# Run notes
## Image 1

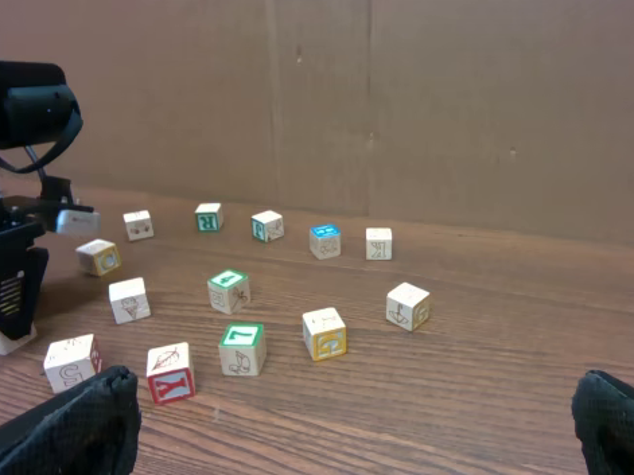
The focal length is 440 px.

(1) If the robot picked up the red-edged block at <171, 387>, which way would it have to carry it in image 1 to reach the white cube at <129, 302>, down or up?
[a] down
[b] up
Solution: [b] up
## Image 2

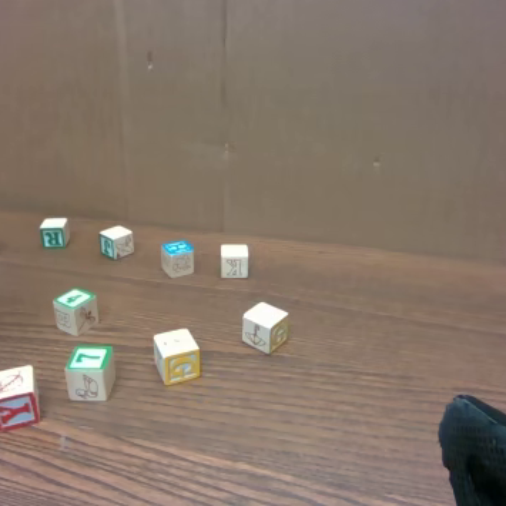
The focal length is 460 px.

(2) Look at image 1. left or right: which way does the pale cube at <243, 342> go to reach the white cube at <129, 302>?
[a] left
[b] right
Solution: [a] left
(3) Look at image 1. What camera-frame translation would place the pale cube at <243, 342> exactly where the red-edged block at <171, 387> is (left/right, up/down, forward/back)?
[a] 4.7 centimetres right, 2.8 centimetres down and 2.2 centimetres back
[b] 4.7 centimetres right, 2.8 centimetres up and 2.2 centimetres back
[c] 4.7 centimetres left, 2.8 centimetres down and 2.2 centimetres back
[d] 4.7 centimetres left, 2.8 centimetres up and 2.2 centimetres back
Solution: [c] 4.7 centimetres left, 2.8 centimetres down and 2.2 centimetres back
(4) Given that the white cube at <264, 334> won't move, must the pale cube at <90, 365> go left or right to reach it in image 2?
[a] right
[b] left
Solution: [a] right
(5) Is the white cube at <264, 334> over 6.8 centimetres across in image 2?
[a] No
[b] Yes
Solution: [a] No
